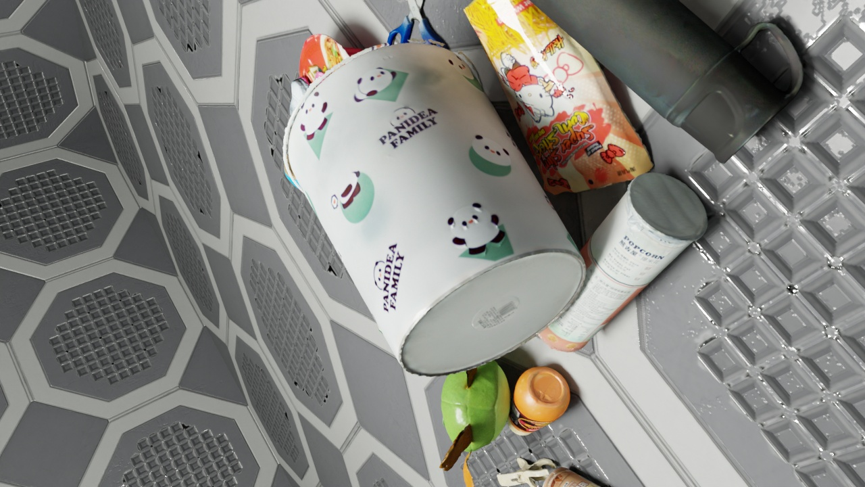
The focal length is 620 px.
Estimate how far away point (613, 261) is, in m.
0.55
